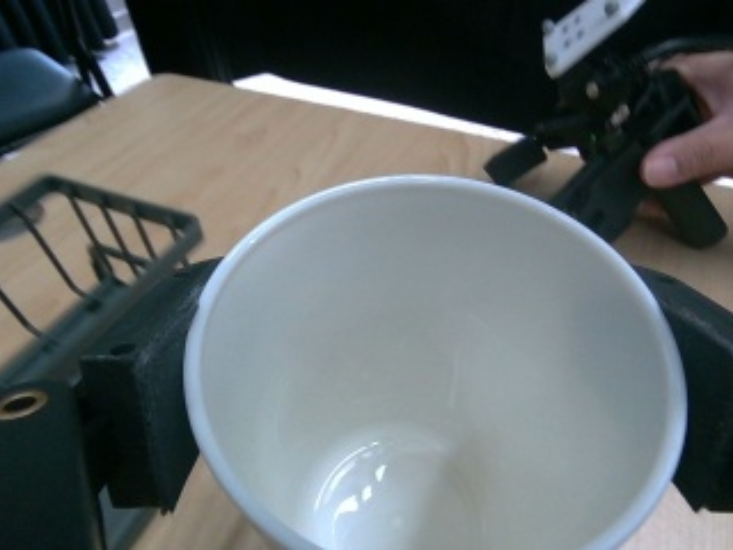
**Question:** How far away does pixel column 273, row 358 sit from the point where this was shot (cm)?
**Answer:** Approximately 9.5 centimeters.

**Question:** Which is closer to where the photo was taken from, pixel column 676, row 299 or the white round ceramic cup located at column 434, row 367?
**Answer:** Pixel column 676, row 299.

**Question:** Guess how far pixel column 168, row 131 is from the lens. (in cm)
**Answer:** Approximately 44.5 centimeters.

**Question:** What distance is pixel column 489, row 230 from the camera at (cm)?
**Answer:** Approximately 9.2 centimeters.

**Question:** From the camera's point of view, which is nearer: pixel column 434, row 35 or pixel column 374, row 159?
**Answer:** Pixel column 374, row 159.

**Question:** Measure how far pixel column 676, row 299 and the white round ceramic cup located at column 434, row 367 are from each other. (in cm)
**Answer:** Approximately 5.2 centimeters.

**Question:** Pixel column 546, row 253 is how far from the camera (cm)?
**Answer:** Approximately 8.8 centimeters.

